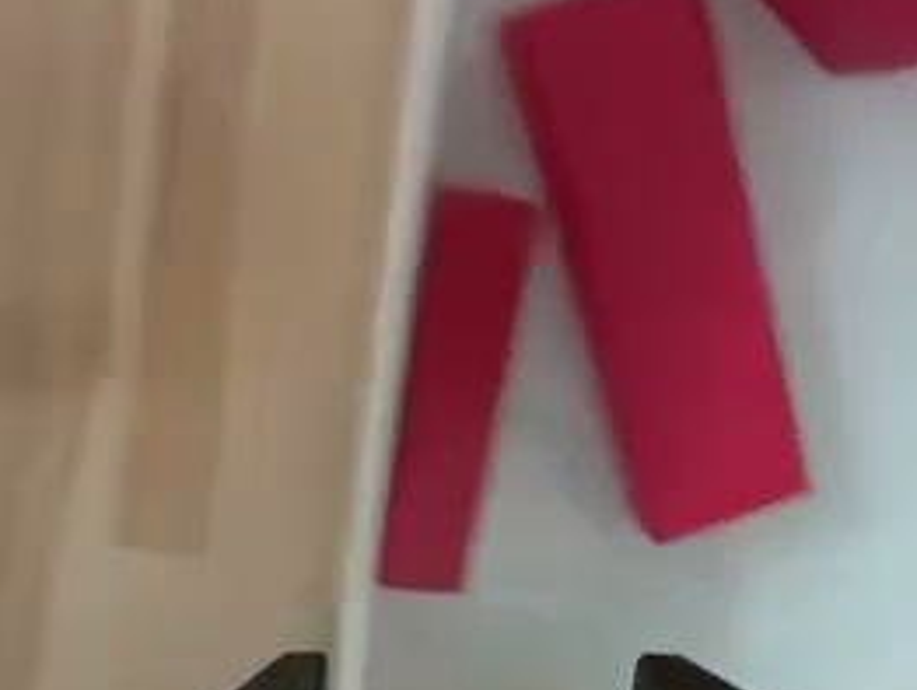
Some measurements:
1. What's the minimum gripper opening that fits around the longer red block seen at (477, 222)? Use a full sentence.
Side to side, the width of the longer red block seen at (477, 222) is about 1.6 centimetres.
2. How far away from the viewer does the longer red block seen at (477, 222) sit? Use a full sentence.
The longer red block seen at (477, 222) lies at roughly 18.6 centimetres from the camera.
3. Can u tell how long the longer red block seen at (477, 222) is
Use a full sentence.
Measured end to end, the longer red block seen at (477, 222) is approximately 7.0 centimetres.
